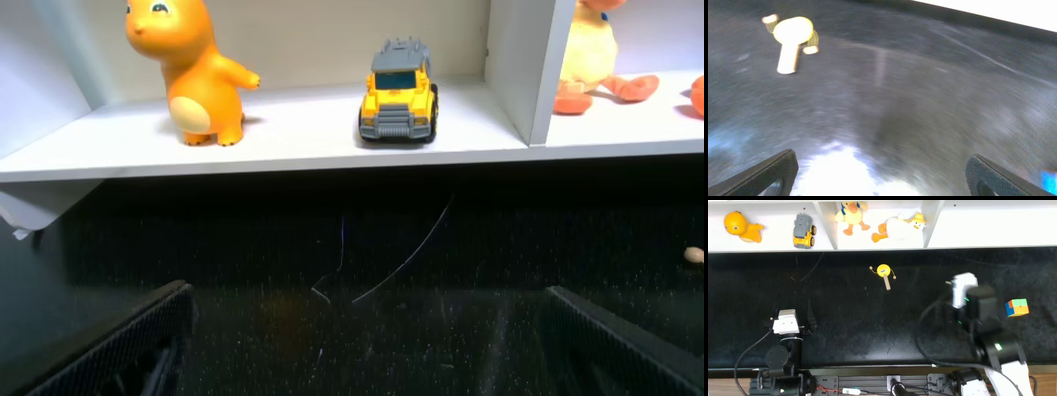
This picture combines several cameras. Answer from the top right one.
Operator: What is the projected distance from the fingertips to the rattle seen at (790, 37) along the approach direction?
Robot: Close to 9.7 in.
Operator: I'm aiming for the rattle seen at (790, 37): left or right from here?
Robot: Left.
